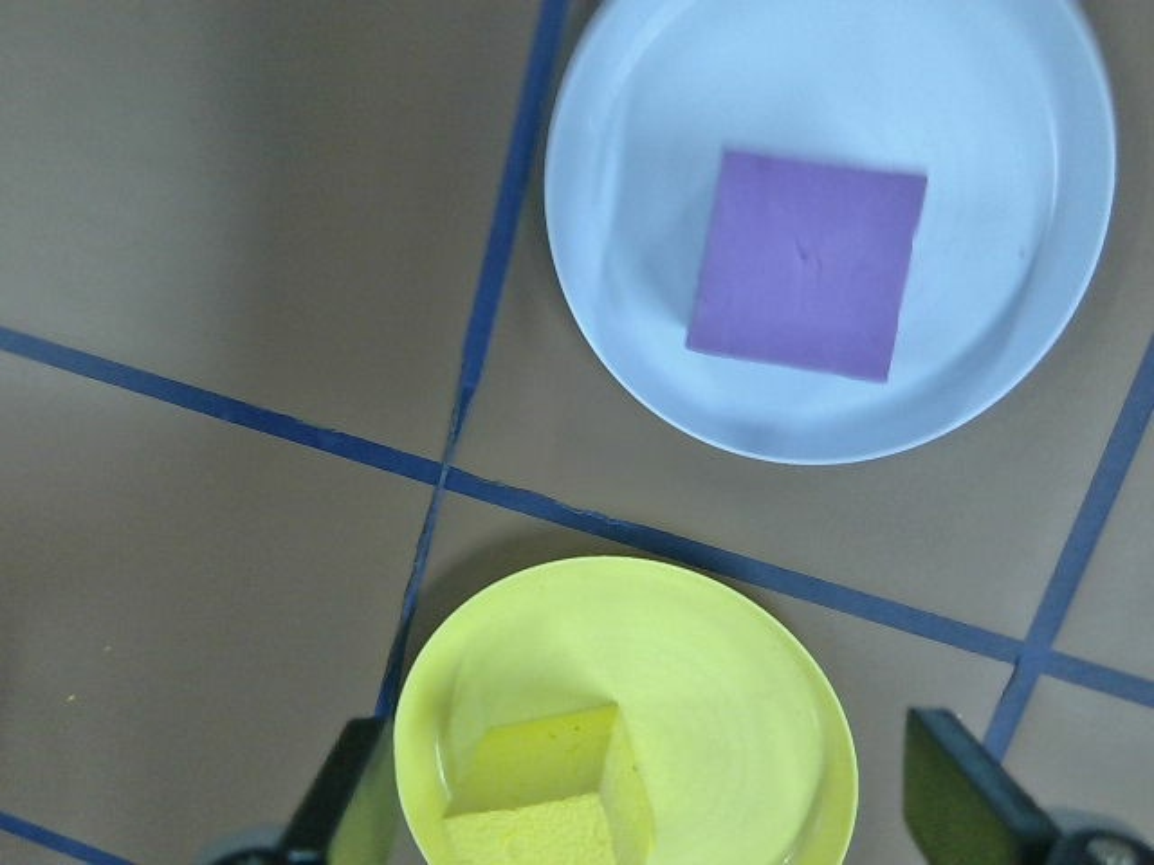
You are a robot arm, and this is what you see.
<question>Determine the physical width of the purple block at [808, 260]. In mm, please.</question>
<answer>68</answer>
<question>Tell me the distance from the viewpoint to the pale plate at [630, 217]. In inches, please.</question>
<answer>12</answer>
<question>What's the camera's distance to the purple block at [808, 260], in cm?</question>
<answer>28</answer>
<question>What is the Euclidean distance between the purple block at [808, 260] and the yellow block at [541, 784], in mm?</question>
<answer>214</answer>
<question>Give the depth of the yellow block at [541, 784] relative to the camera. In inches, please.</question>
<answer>12</answer>
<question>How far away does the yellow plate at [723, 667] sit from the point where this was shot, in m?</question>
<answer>0.34</answer>
